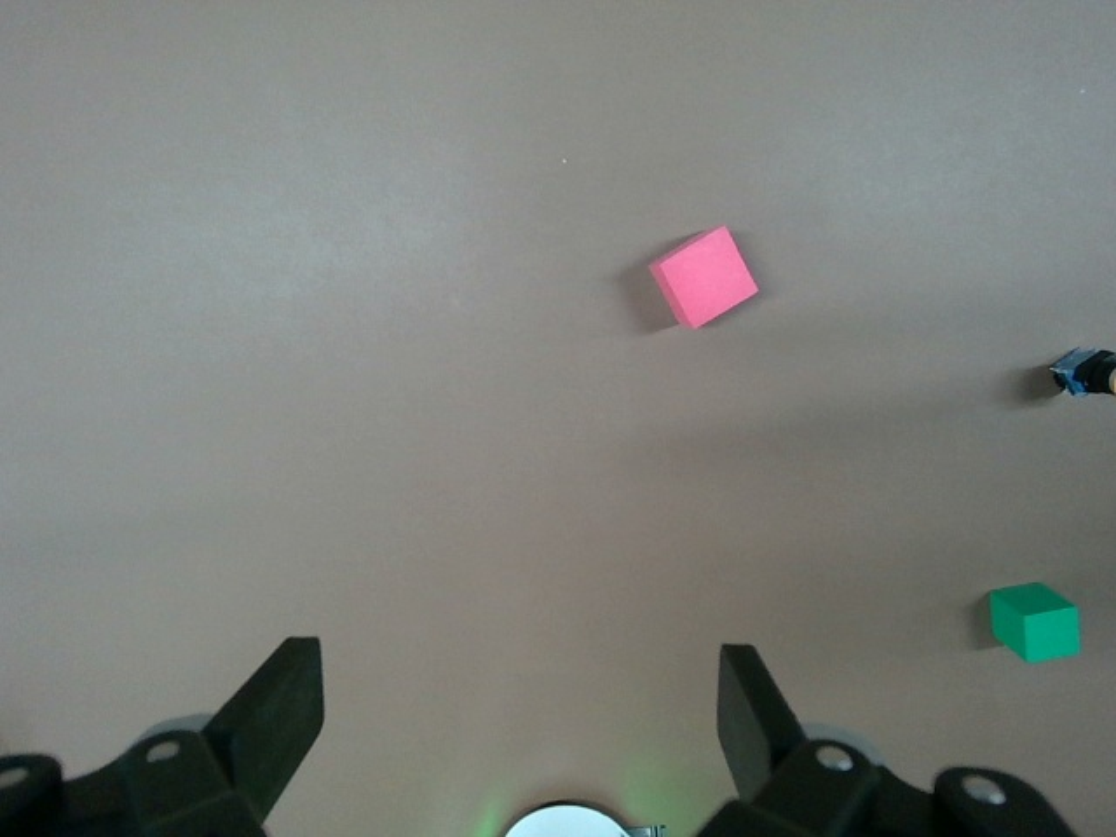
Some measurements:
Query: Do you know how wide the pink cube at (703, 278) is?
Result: 7 cm
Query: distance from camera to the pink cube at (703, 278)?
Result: 53 cm
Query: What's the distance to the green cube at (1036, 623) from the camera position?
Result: 61 cm
